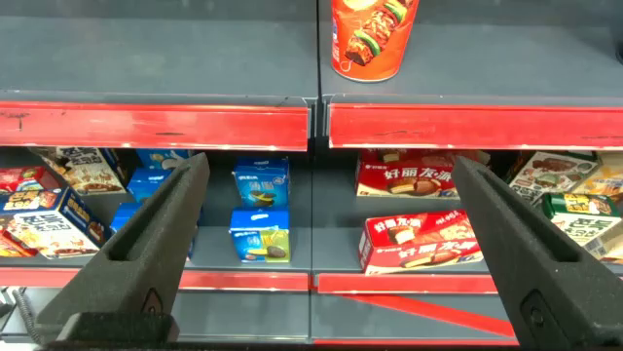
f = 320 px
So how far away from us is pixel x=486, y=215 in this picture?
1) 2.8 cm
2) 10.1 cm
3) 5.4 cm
2
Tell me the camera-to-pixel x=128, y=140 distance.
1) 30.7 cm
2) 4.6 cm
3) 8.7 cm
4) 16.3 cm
1
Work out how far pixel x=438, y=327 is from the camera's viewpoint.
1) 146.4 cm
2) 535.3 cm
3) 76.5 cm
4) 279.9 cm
3
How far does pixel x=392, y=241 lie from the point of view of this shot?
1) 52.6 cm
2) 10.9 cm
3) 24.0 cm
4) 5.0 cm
1
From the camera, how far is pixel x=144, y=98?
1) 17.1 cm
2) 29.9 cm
2
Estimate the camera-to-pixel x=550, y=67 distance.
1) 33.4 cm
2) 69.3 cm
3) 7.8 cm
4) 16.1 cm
1
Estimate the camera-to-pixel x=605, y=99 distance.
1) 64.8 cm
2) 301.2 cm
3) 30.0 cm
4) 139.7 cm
3
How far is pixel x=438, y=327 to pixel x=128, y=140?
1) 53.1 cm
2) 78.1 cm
2
